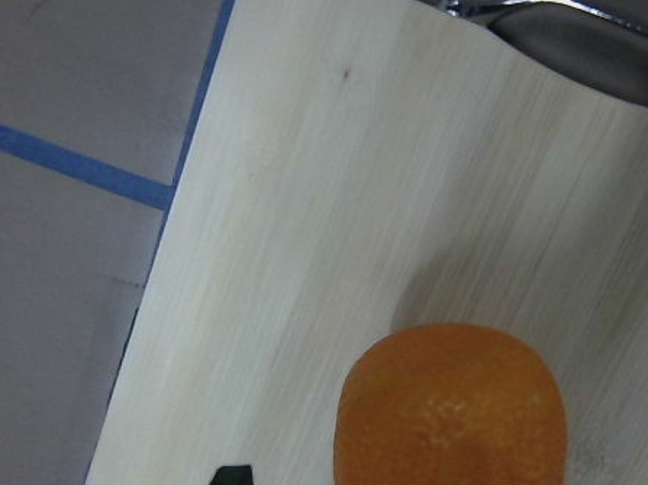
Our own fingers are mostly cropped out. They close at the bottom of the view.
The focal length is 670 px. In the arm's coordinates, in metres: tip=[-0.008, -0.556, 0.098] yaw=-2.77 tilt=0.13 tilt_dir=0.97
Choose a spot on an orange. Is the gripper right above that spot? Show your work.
Orange: at (453, 449)
Where the gripper would land: (455, 447)
Error right in the picture ≈ 0.000 m
Error up in the picture ≈ -0.001 m
Picture right, in the arm's axes = (cos(yaw), sin(yaw)) = (cos(-2.77), sin(-2.77)) = (-0.932, -0.363)
Picture up, in the arm's axes = (-sin(yaw), cos(yaw)) = (0.363, -0.932)
Move = error right · picture right + error up · picture up = 0.000 · (-0.932, -0.363) + (-0.001) · (0.363, -0.932) = (0.000, 0.001) m
Goal = tip + move = (-0.008, -0.556) + (0.000, 0.001) = (-0.008, -0.555) m
Length of the move = √(0.000² + 0.001²) = 0.001 m
Lined up (within 0.02 m)? 0.001 < 0.02, so yes
